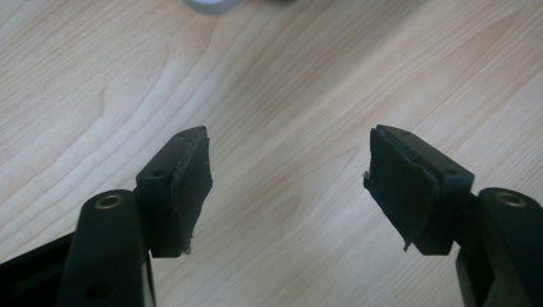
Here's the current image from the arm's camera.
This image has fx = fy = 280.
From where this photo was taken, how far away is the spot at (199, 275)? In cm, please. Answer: 16.5 cm
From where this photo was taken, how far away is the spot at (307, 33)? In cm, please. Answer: 18.4 cm
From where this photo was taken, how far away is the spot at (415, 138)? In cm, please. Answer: 9.5 cm
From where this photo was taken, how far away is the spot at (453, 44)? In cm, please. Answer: 18.6 cm
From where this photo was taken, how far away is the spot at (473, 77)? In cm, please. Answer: 18.4 cm
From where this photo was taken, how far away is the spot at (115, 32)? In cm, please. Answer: 18.0 cm
